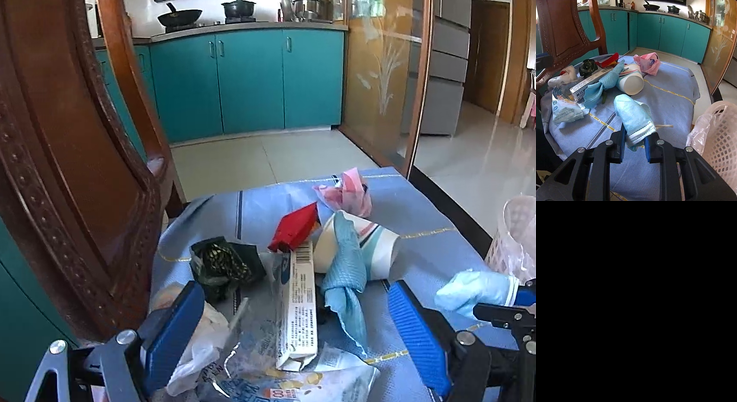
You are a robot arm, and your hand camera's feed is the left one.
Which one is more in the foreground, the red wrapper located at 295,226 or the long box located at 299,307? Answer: The long box is nearer the lens.
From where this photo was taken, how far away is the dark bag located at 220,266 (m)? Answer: 0.254 m, roughly.
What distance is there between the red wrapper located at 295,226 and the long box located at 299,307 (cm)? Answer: It comes to 8.7 cm.
